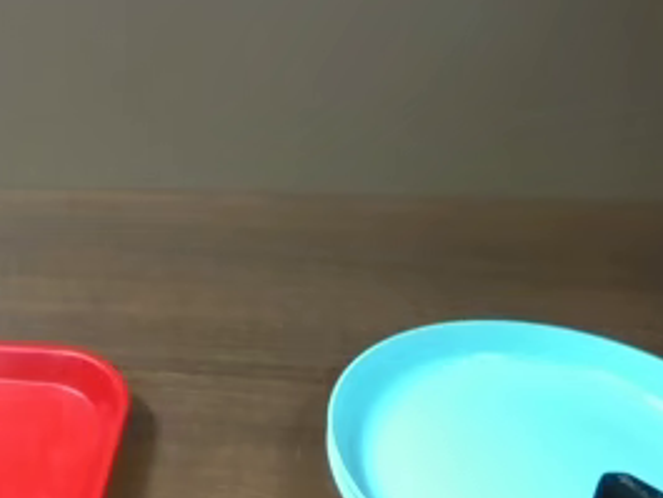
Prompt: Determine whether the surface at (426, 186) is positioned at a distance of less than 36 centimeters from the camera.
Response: No.

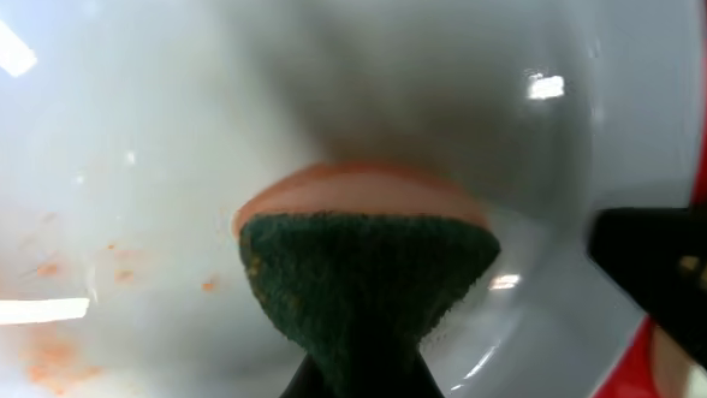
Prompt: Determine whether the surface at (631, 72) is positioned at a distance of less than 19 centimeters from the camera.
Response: Yes.

